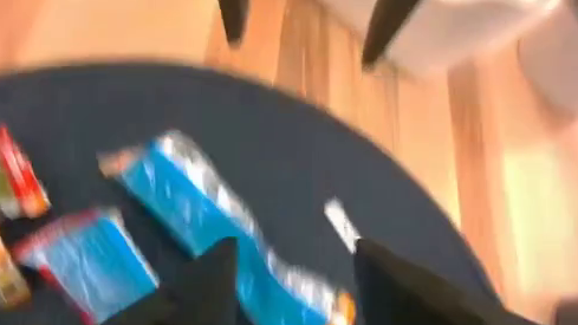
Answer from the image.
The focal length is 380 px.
What's the forward offset of the blue bar at 201,209 from the fingertips along the tool axis in inches? Roughly is fine. Use a full sentence.
Looking down the gripper's axis, the fingertips are behind the blue bar at 201,209 by 3 inches.
If you want to line up with the blue bar at 201,209, is it a left or a right move? Use a full sentence.
Relative to the gripper, the blue bar at 201,209 is on the left.
